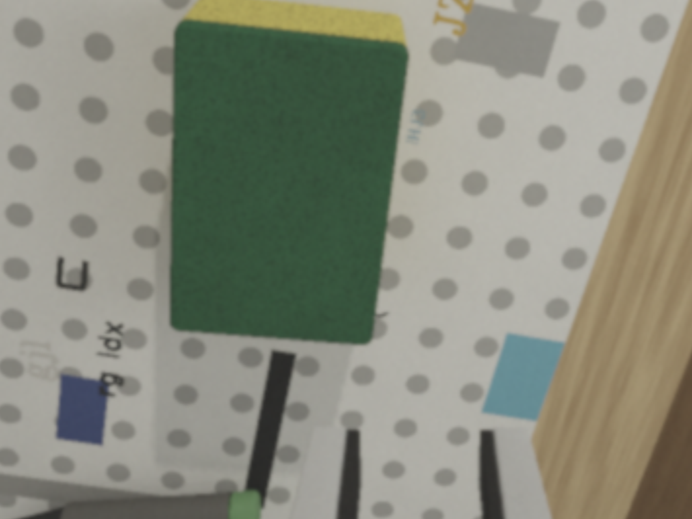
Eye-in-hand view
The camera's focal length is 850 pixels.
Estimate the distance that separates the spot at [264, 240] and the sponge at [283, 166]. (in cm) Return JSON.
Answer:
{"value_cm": 2.3}
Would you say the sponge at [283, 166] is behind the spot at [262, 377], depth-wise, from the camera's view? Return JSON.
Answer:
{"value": false}
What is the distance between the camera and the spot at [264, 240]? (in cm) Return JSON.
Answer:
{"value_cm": 23.8}
